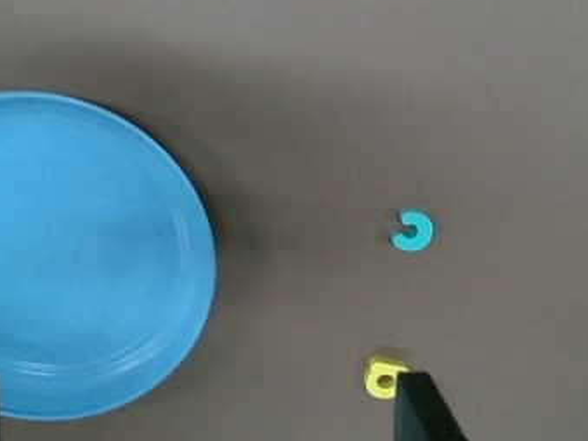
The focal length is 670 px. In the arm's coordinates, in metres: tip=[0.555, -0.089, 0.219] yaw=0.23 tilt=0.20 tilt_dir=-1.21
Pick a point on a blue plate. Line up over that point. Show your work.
Blue plate: pixel (33, 242)
Where the gripper would land: (212, 131)
Offset right in the image ≈ -0.105 m
Offset up in the image ≈ -0.064 m
Image right, in the arm's axes = (cos(yaw), sin(yaw)) = (cos(0.23), sin(0.23)) = (0.974, 0.228)
Image up, in the arm's axes = (-sin(yaw), cos(yaw)) = (-0.228, 0.974)
Move = offset right × image right + offset up × image up = -0.105 × (0.974, 0.228) + (-0.064) × (-0.228, 0.974) = (-0.088, -0.086) m
New position = tip + move = (0.555, -0.089) + (-0.088, -0.086) = (0.467, -0.175) m
Distance to move = √((-0.088)² + (-0.086)²) = 0.123 m
Lined up to begin with (within 0.02 m)? 0.123 ≥ 0.02, so no
